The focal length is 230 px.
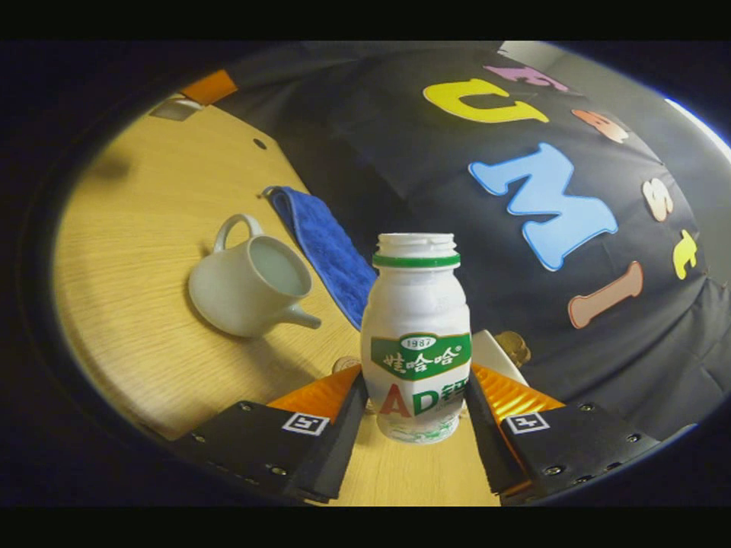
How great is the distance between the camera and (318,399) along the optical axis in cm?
9.6

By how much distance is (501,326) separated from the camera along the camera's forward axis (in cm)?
48.2

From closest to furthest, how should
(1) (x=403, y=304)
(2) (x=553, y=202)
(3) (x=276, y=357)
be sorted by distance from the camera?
(1) (x=403, y=304) < (3) (x=276, y=357) < (2) (x=553, y=202)

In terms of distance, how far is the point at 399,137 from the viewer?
17.82 inches

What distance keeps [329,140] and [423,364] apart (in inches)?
25.21

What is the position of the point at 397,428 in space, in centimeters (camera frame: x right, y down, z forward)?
(1.5, 10.6, 10.8)

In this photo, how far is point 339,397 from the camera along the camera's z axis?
0.10 meters

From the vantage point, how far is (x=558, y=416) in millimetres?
45

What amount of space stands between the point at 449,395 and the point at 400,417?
32 mm

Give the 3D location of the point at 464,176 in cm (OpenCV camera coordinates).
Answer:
(20.5, -25.0, 42.9)

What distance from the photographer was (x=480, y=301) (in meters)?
0.48

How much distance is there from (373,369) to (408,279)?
5.4 cm

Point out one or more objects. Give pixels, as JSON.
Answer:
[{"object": "teapot", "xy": [247, 285]}]

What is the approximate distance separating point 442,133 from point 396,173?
169 millimetres

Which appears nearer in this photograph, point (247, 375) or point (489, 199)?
point (247, 375)

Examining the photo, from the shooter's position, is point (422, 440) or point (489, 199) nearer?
point (422, 440)

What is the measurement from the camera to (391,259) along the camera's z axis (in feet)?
0.32

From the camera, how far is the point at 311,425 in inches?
2.58
